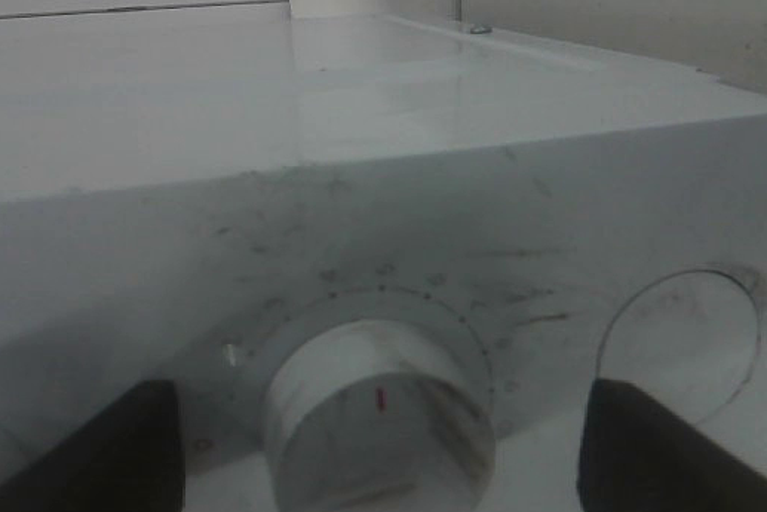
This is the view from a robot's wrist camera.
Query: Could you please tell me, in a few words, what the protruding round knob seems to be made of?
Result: Probably hard plastic
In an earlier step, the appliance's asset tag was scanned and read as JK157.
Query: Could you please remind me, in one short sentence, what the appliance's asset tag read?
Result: The asset tag read JK157.
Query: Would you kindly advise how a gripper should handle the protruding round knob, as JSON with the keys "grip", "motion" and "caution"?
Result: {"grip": "close the fingers evenly on opposite sides of the knob", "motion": "rotate slowly about the knob's centre", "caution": "use light force and avoid scraping the front panel"}
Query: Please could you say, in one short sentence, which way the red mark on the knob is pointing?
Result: The red mark is pointing roughly straight up.
